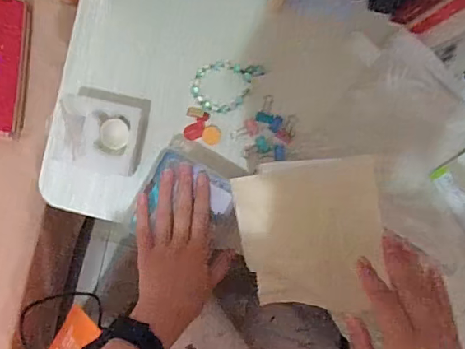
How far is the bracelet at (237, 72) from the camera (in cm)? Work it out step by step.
Opposite edges: (194, 75), (264, 74)
Physical size ≈ 8.4 cm
Size in the image = √((264 - 194)² + (75 - 74)²) = 70 px
Focal length ≈ 480 px
Depth = focal length · physical size / size in the image = 480 · 8.4 / 70 = 57.6 cm
